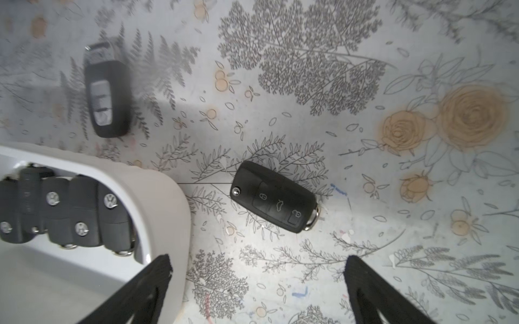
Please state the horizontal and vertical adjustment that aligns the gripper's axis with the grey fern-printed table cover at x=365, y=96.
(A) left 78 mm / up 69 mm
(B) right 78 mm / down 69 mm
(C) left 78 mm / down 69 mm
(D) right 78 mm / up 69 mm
D
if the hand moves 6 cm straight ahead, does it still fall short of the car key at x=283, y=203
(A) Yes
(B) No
B
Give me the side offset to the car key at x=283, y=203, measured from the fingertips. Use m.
Right 0.019 m
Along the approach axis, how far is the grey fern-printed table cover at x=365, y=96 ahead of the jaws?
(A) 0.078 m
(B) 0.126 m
A
